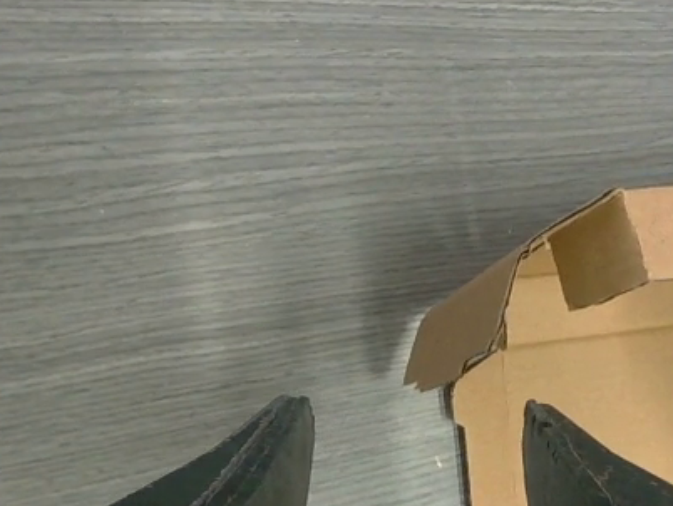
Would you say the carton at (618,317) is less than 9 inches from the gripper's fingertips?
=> yes
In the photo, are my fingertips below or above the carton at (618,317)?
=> below
